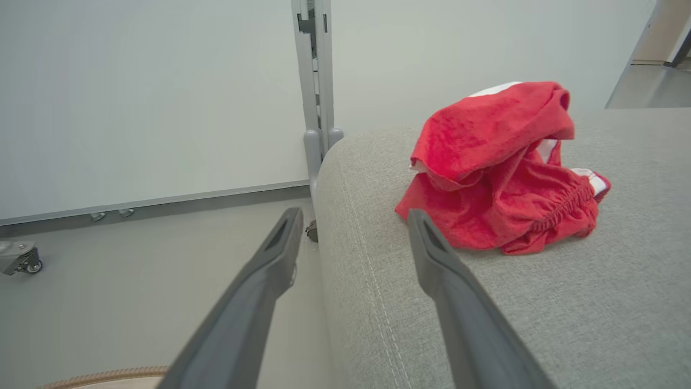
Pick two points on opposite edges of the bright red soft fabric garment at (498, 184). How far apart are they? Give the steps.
Real span: about 13.2 cm
Edges: (470, 96), (520, 253)
Span in the image = sqrt((520 - 470)^2 + (253 - 96)^2) = 165 px
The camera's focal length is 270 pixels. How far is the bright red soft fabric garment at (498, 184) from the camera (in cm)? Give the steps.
Depth = focal length * real span / span in the image = 270 * 13.2 / 165 = 21.6 cm
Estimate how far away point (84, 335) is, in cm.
51.4
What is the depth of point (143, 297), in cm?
58.3
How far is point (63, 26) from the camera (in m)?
0.485
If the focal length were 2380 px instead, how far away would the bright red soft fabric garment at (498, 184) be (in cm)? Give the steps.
Depth = focal length * real span / span in the image = 2380 * 13.2 / 165 = 190.4 cm
